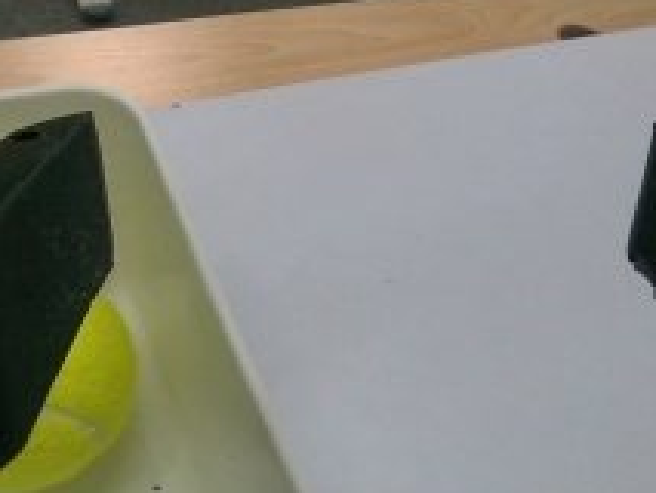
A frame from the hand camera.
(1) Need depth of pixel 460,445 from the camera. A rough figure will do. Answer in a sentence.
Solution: Pixel 460,445 appears at a camera distance of 0.26 m.
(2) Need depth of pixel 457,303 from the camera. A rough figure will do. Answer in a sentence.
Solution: Pixel 457,303 appears at a camera distance of 0.31 m.
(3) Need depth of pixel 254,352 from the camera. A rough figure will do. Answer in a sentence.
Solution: Pixel 254,352 appears at a camera distance of 0.27 m.
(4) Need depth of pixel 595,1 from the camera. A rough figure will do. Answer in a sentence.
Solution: Pixel 595,1 appears at a camera distance of 0.58 m.
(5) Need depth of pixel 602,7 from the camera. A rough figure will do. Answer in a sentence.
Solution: Pixel 602,7 appears at a camera distance of 0.57 m.
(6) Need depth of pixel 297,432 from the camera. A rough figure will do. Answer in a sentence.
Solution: Pixel 297,432 appears at a camera distance of 0.25 m.
